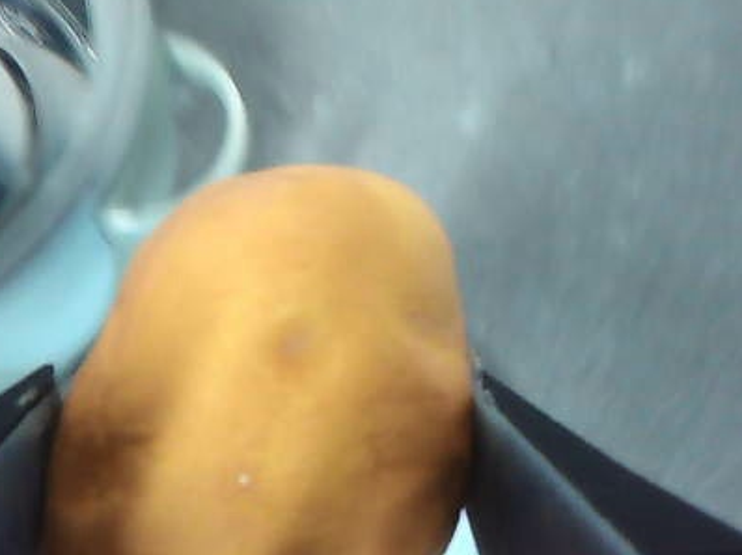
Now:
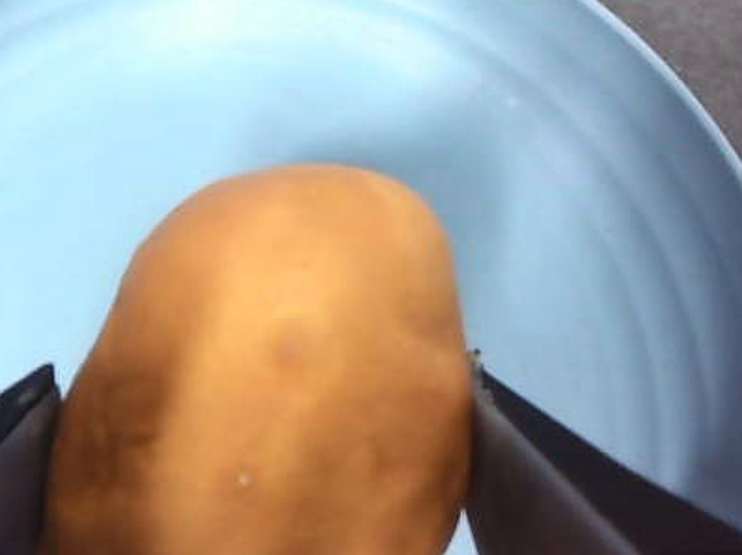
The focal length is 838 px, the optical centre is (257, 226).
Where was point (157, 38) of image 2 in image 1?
hidden
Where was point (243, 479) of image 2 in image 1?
moved
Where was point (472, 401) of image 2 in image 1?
on the gripper
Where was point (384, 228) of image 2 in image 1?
moved
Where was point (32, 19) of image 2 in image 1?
hidden
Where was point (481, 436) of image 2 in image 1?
on the gripper
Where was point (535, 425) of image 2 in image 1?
on the gripper
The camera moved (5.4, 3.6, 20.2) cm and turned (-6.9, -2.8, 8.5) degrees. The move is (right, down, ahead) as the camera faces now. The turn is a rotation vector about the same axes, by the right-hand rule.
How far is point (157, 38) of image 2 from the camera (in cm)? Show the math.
In image 1: hidden, so can't triangulate
Depth ≈ 16.9 cm
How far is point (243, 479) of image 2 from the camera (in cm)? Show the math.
In image 1: it moved, so can't triangulate
Depth ≈ 9.4 cm
